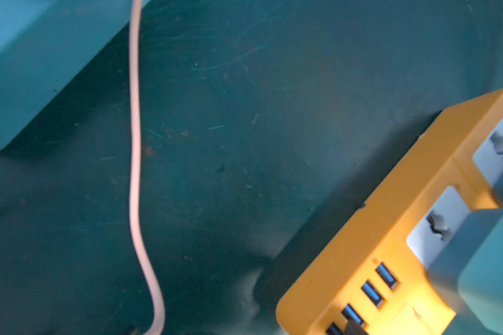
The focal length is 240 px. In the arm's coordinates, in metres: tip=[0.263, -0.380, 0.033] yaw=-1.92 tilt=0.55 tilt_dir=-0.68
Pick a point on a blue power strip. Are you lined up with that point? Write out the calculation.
Blue power strip: pixel (5, 26)
Where the gripper would land: (231, 306)
Gap right in the picture: about -0.076 m
Gap up in the picture: about 0.098 m
Picture right, in the arm's axes = (cos(yaw), sin(yaw)) = (cos(-1.92), sin(-1.92)) = (-0.342, -0.940)
Picture up, in the arm's axes = (-sin(yaw), cos(yaw)) = (0.940, -0.342)
Move = gap right * picture right + gap up * picture up = -0.076 * (-0.342, -0.940) + 0.098 * (0.940, -0.342) = (0.118, 0.038) m
Target = tip + move = (0.263, -0.380) + (0.118, 0.038) = (0.381, -0.342) m
Distance to move = sqrt(0.118^2 + 0.038^2) = 0.124 m
Lined up (within 0.02 m)? 0.124 >= 0.02, so no
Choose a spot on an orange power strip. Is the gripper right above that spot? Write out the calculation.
Orange power strip: pixel (366, 282)
Where the gripper would land: (231, 306)
Gap right in the picture: about 0.050 m
Gap up in the picture: about 0.016 m
Picture right, in the arm's axes = (cos(yaw), sin(yaw)) = (cos(-1.92), sin(-1.92)) = (-0.342, -0.940)
Picture up, in the arm's axes = (-sin(yaw), cos(yaw)) = (0.940, -0.342)
Move = gap right * picture right + gap up * picture up = 0.050 * (-0.342, -0.940) + 0.016 * (0.940, -0.342) = (-0.002, -0.052) m
Target = tip + move = (0.263, -0.380) + (-0.002, -0.052) = (0.261, -0.432) m
Distance to move = sqrt((-0.002)^2 + (-0.052)^2) = 0.052 m
Lined up (within 0.02 m)? 0.052 >= 0.02, so no
